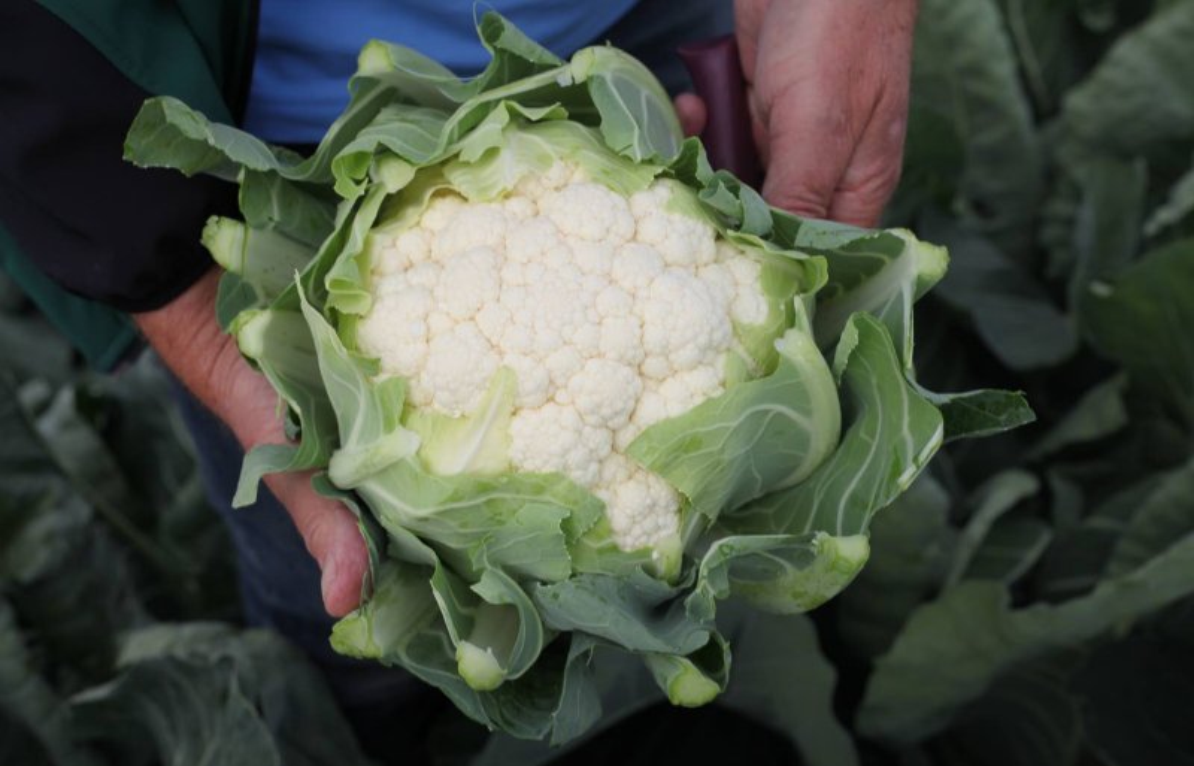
[request] Where along the depth axis is the cauliflower, counting from the camera in cm?
[reply] 77.3
[request] Compute the depth of the red tool handle seen at (724, 106) in camera coordinates. Answer in cm.
[reply] 90.6
[request] Work out how far the surface at (494, 341) is from the camera's viewpoint. Answer in cm.
[reply] 77.3
[request] Along the viewing direction, how far away is the surface at (1103, 103) in cm?
[reply] 119.5
[request] Camera distance of the surface at (575, 593) in cm?
[reply] 75.2
[request] What depth does the camera see the surface at (602, 254) at in cm?
[reply] 78.7
[request] What is the direct line distance between the red tool handle seen at (724, 106) and the cauliflower seen at (564, 326) in cm?
[reply] 18.1
